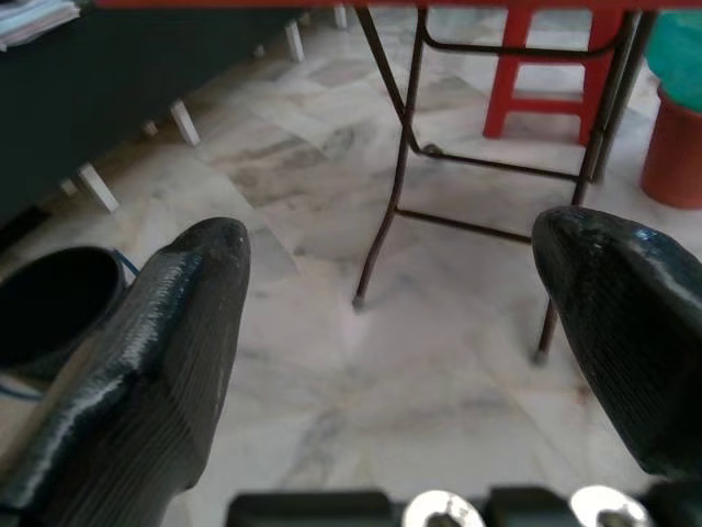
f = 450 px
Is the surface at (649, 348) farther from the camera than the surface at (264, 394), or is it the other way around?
the surface at (264, 394)
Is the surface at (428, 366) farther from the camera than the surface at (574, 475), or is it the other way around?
the surface at (428, 366)
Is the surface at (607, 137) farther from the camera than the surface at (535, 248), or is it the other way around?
the surface at (607, 137)
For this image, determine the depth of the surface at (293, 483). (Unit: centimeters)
around 81.2 centimeters
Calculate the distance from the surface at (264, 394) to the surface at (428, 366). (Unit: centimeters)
around 34.7 centimeters
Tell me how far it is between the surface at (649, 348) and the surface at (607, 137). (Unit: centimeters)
around 89.7 centimeters
